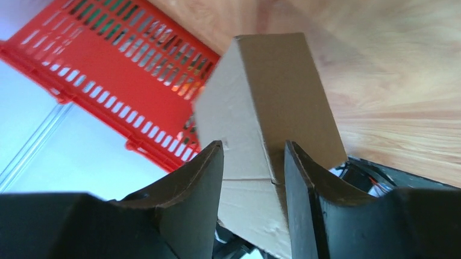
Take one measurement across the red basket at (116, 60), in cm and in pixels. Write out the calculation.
Real span ≈ 23.0 cm
Opposite edges: (88, 111), (162, 13)
Span in pixels = √((162 − 88)² + (111 − 13)²) = 123 px
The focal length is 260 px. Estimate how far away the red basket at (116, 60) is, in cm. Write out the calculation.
Distance from the camera = focal length × real span ÷ span in pixels = 260 × 23.0 ÷ 123 = 48.6 cm
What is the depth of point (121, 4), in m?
0.489
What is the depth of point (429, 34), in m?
0.115
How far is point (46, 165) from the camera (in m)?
0.824
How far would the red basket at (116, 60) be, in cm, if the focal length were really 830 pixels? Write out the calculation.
Distance from the camera = focal length × real span ÷ span in pixels = 830 × 23.0 ÷ 123 = 155.2 cm
